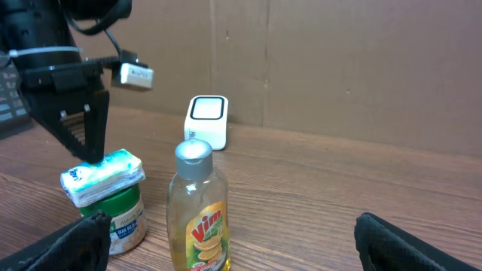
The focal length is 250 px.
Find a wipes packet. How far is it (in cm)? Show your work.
Location: (93, 181)
Edges: (97, 163), (111, 194)
Apparent size = sqrt((111 - 97)^2 + (194 - 163)^2) = 34 px
Actual size ≈ 3.6 cm
Distance from the camera = focal length * actual size / apparent size = 250 * 3.6 / 34 = 26.5 cm
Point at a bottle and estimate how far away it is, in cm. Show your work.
Location: (198, 229)
Edges: (167, 206), (227, 204)
Apparent size = sqrt((227 - 167)^2 + (206 - 204)^2) = 60 px
Actual size ≈ 5.5 cm
Distance from the camera = focal length * actual size / apparent size = 250 * 5.5 / 60 = 22.9 cm
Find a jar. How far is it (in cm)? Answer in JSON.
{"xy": [121, 205], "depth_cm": 26.8}
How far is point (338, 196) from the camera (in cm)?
39.7
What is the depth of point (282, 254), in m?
0.30
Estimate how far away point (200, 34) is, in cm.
61.9
